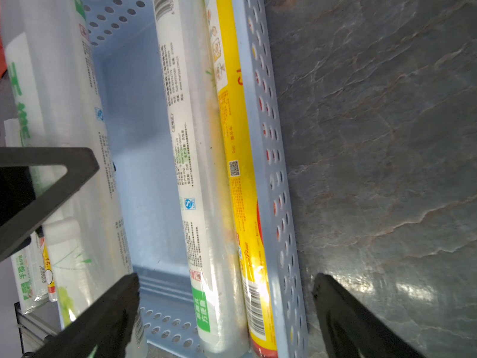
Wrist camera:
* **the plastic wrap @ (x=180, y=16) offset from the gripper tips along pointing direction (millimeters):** 121
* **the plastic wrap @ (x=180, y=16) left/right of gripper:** left
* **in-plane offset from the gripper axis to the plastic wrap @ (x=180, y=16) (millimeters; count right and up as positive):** [-34, 119]
